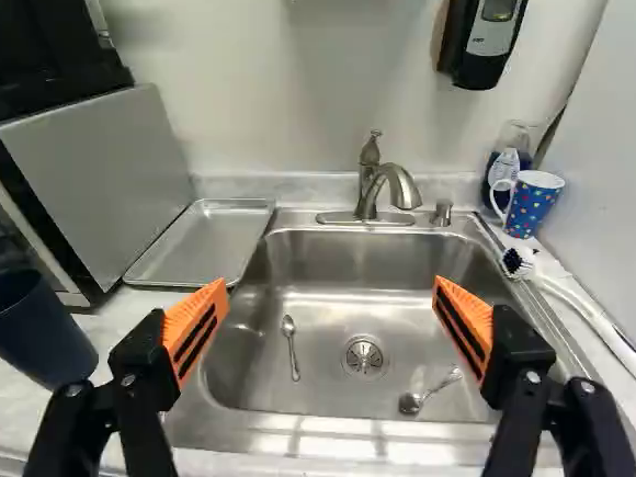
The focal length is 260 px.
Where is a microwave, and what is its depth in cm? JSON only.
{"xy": [75, 185], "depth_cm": 40.1}
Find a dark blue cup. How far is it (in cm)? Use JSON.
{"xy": [36, 348], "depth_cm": 31.2}
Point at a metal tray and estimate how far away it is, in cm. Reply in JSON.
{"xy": [209, 243], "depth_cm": 62.2}
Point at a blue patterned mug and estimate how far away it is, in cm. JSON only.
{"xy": [535, 192], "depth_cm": 55.8}
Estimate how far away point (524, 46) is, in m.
0.548
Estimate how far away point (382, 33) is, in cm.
55.9
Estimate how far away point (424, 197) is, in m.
0.741
